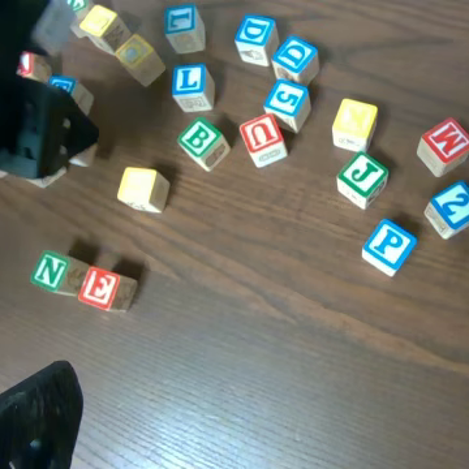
### Find which of the yellow-faced cube located at (x=143, y=188) and the blank yellow cube located at (x=102, y=25) is closer to the robot's fingertips.
the yellow-faced cube

### For alignment with the yellow block located at (x=355, y=121), is a rightward move of the end effector required? Write 1 for yes and 0 for no.
1

### Teleop check — nudging the hand 16 centimetres forward, would it still be short of the yellow block located at (x=355, y=121)? Write 1 for yes and 0 for no.
1

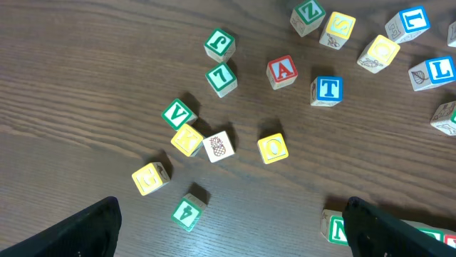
### Find which of the blank yellow cube located at (x=151, y=178) and the yellow block located at (x=383, y=49) is closer to the robot's fingertips.
the blank yellow cube

### For alignment with the yellow-faced cube located at (x=271, y=145), is a rightward move of the end effector required? Write 1 for yes and 0 for no.
1

### Teleop check — nudging the hand 10 centimetres forward, would it still be short of the yellow-faced cube located at (x=271, y=145)? Write 1 for yes and 0 for no.
1

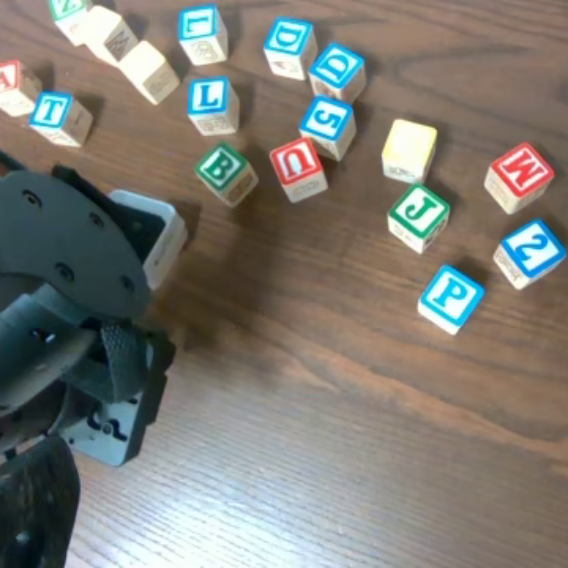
### For alignment with the blank yellow cube located at (x=409, y=150), is a rightward move of the end effector required? Write 1 for yes and 0 for no.
1

### Teleop check — nudging the hand 40 centimetres forward, would it still be short of the blank yellow cube located at (x=409, y=150)? Write 1 for yes and 0 for no.
0

